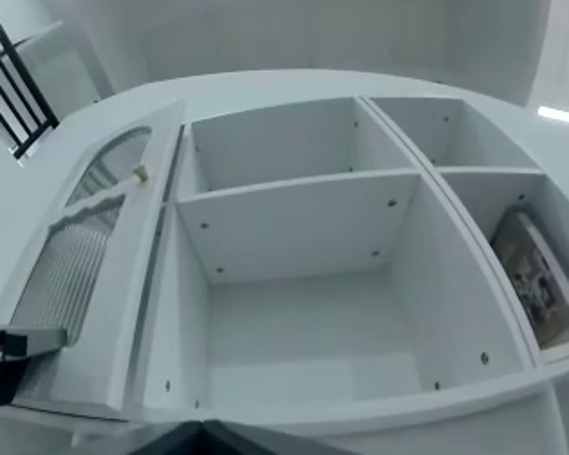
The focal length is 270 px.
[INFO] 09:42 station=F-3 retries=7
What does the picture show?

It shows a white shelving cabinet with an open door, seen from a gripper's camera.

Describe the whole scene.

A white cabinet with several open compartments fills most of the view, with an open door with ribbed panes on the left. Most of the compartments look empty, but one on the right holds a framed item with a picture on it. Dark gripper parts show at the bottom and left edges.

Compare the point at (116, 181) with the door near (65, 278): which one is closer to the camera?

door near (65, 278)

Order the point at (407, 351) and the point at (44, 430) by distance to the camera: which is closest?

point at (44, 430)

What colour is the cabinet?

The cabinet is white.

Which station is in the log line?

Station F-3

